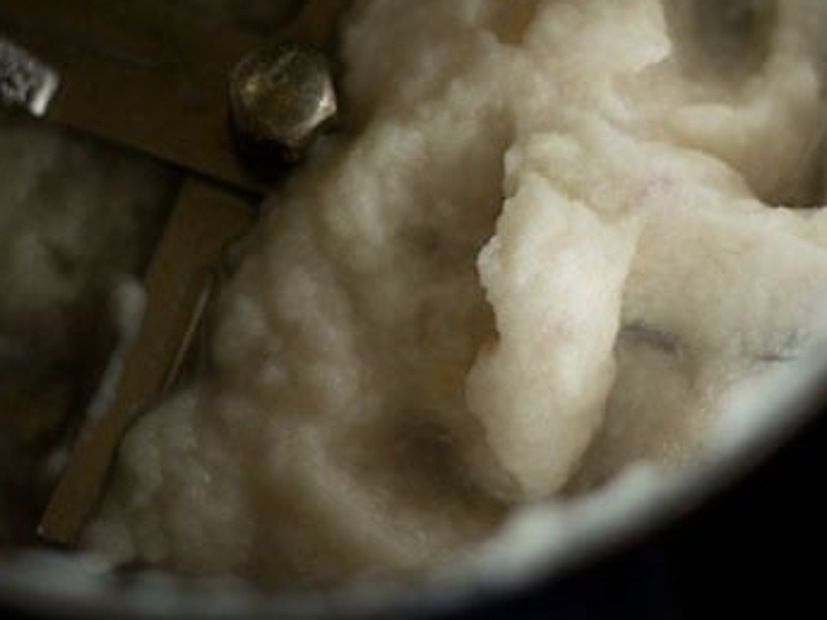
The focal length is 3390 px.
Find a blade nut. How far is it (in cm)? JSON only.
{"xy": [282, 99], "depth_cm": 36.1}
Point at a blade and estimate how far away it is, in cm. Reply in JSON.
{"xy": [39, 27], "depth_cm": 37.9}
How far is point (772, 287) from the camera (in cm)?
34.4
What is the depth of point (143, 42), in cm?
37.5
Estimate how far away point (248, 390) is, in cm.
35.3
